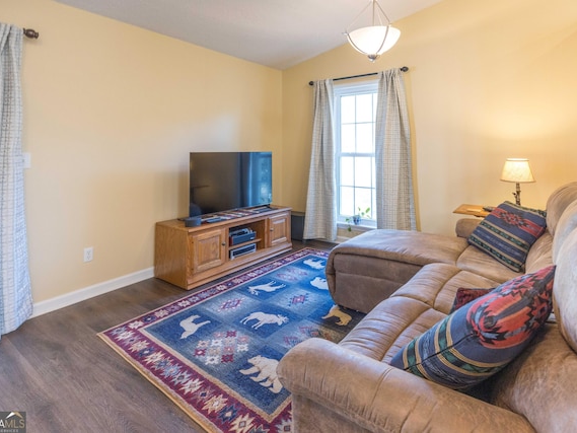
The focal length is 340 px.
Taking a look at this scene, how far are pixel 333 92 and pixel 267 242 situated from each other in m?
2.16

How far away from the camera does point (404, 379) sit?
3.24 ft

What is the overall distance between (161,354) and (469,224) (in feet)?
8.56

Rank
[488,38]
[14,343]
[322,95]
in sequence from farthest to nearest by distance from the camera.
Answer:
[322,95] → [488,38] → [14,343]

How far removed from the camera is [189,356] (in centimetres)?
210

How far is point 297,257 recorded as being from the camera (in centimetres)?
411

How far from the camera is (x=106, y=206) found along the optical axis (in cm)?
303

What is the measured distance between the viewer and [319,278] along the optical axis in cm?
342

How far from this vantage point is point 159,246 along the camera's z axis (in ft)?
11.0

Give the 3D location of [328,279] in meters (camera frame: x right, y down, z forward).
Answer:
(0.32, 0.50, 2.75)

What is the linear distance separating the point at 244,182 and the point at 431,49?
2.50 metres

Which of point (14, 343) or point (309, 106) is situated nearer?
point (14, 343)

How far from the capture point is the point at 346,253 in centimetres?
265

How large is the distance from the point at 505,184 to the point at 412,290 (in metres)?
2.32

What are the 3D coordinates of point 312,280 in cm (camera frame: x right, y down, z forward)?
(24, 63, 337)

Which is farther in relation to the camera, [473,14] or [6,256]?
[473,14]

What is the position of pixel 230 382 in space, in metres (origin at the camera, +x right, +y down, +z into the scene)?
(-0.31, 0.91, 1.86)

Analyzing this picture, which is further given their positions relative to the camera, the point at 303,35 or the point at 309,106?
the point at 309,106

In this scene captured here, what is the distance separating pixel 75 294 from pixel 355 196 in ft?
11.0

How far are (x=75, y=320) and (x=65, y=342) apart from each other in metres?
0.32

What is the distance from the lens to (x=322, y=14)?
3480 mm

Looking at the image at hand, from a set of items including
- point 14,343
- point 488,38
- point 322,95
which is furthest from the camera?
point 322,95

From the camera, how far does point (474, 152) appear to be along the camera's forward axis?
363cm
